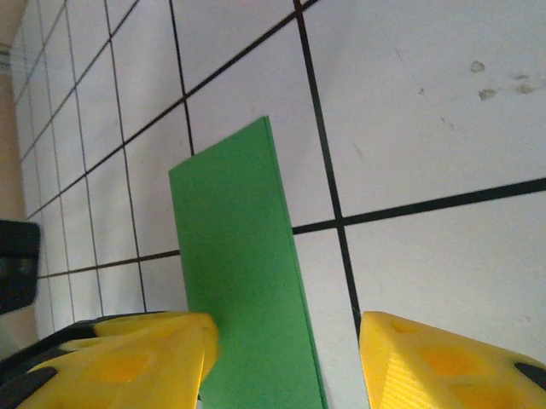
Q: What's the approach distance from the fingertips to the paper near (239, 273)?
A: 8.9 cm
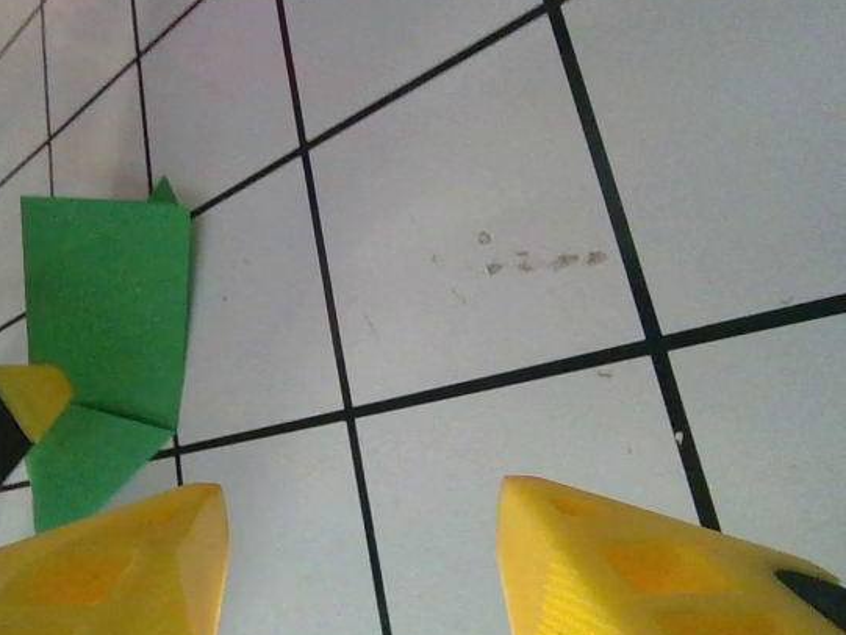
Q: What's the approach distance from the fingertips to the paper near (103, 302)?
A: 18.2 cm
